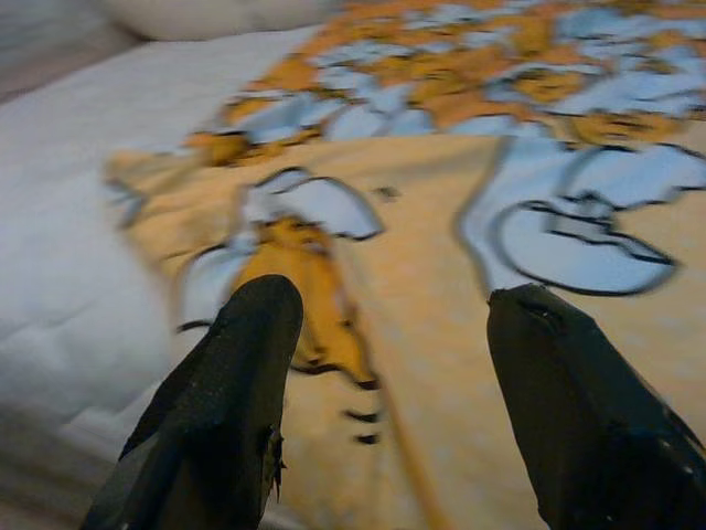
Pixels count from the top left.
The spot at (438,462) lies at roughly 0.274 m from the camera.
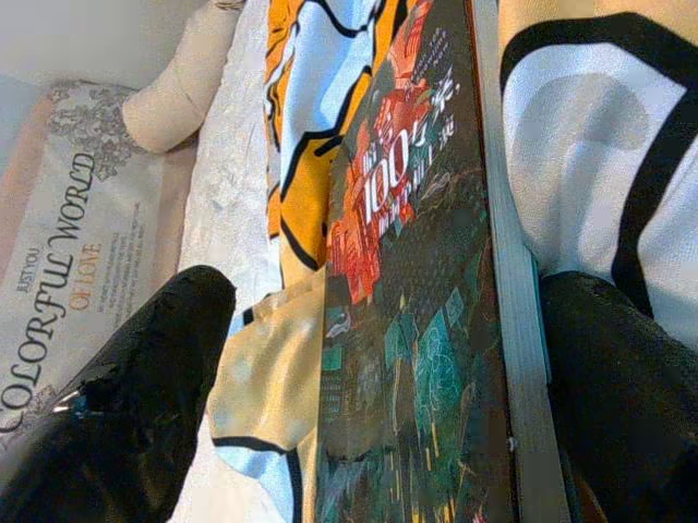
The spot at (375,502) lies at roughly 0.124 m from the camera.
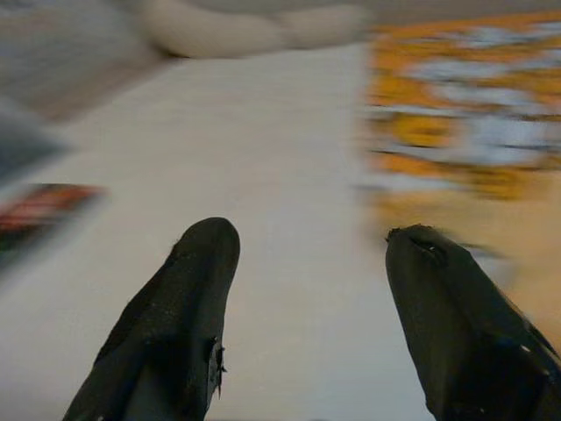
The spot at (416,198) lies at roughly 0.312 m from the camera.
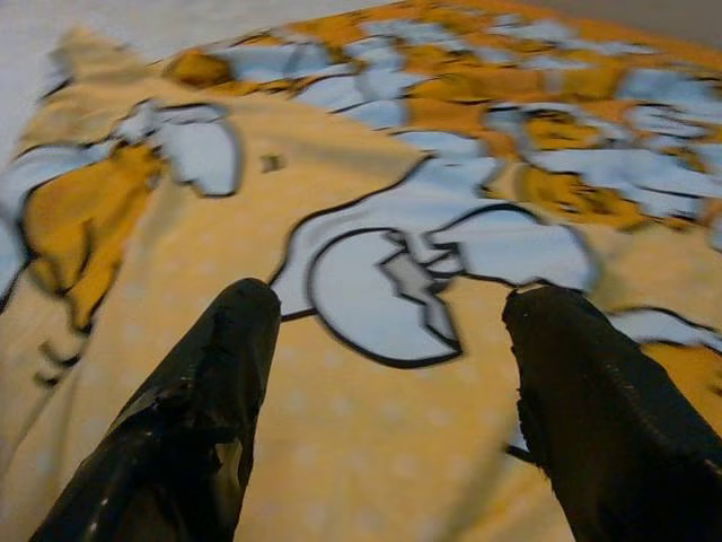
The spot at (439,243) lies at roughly 0.331 m from the camera.
